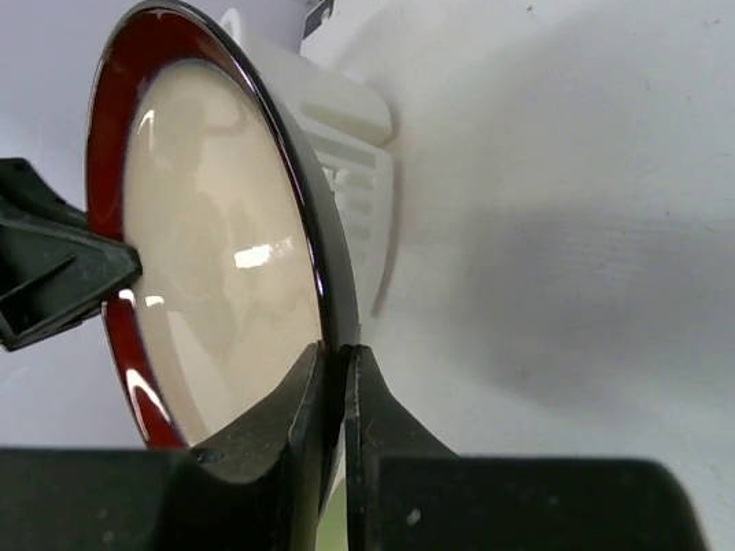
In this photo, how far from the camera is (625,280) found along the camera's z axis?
269 mm

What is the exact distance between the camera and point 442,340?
39.7 cm

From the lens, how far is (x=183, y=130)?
215 millimetres

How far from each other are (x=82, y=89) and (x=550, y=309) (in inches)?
27.57

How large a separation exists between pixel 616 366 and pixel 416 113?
29.7 cm

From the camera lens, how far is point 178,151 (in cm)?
22.1

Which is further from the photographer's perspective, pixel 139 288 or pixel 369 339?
pixel 369 339

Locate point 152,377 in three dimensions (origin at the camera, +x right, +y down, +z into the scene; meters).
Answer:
(-0.110, 0.052, 0.271)

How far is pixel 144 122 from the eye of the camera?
0.234m

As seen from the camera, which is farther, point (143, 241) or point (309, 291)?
point (143, 241)

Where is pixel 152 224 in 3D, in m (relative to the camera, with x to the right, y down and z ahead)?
(-0.100, -0.024, 0.249)

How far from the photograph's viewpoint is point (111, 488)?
3.2cm

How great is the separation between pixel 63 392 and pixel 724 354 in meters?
0.796

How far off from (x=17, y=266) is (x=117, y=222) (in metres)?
0.063

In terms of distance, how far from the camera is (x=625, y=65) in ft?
0.947

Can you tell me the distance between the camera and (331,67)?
2.257ft

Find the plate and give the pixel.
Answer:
(218, 219)

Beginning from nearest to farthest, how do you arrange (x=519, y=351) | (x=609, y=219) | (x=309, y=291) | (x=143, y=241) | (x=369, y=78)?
1. (x=309, y=291)
2. (x=143, y=241)
3. (x=609, y=219)
4. (x=519, y=351)
5. (x=369, y=78)
